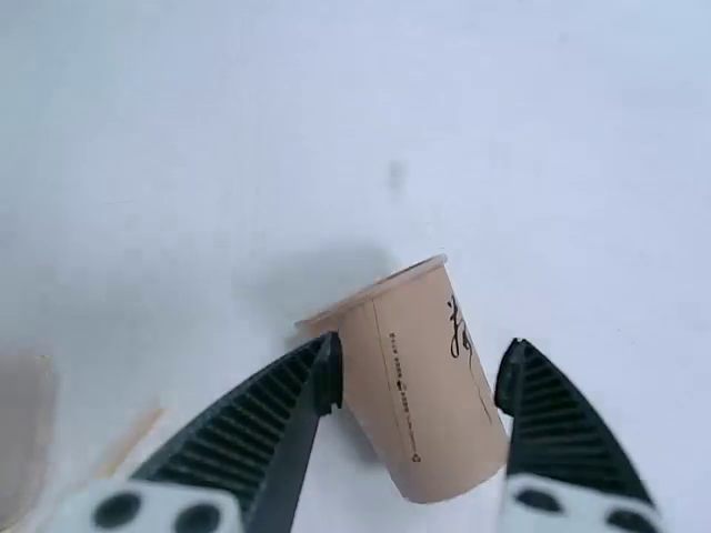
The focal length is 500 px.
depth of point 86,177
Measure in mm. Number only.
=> 259
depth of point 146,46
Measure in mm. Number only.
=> 282
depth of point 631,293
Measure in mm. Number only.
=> 291
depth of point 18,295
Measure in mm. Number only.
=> 239
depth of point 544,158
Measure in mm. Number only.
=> 304
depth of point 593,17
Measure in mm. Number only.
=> 338
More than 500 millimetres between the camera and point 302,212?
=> No.
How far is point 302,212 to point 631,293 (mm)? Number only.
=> 194
